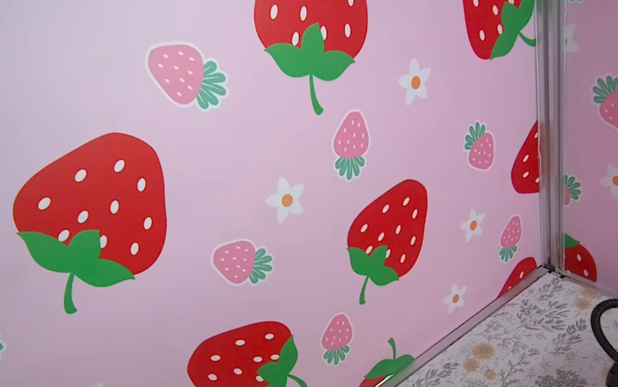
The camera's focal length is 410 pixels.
Given the spot at pixel (501, 78) and the spot at pixel (83, 141), return the one closer to the camera.
[1] the spot at pixel (83, 141)
[2] the spot at pixel (501, 78)
Answer:
[1]
Tell me the distance from the viewpoint to the spot at pixel (177, 214).
[1] 0.32 m
[2] 0.56 m
[3] 0.19 m
Answer:
[2]
Along the viewing direction, how far away is the spot at pixel (557, 354)?
[1] 2.76 m
[2] 1.39 m
[3] 5.48 m
[4] 0.70 m
Answer:
[4]
